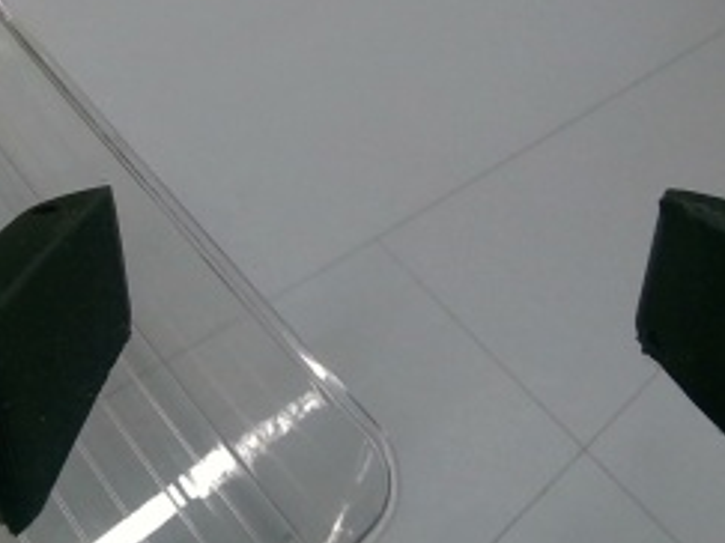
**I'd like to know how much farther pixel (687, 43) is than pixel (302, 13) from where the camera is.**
approximately 4.7 centimetres

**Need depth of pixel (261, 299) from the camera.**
approximately 19.4 centimetres

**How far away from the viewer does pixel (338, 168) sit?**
approximately 23.6 centimetres

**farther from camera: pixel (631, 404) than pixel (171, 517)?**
yes

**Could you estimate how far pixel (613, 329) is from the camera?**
approximately 21.7 centimetres

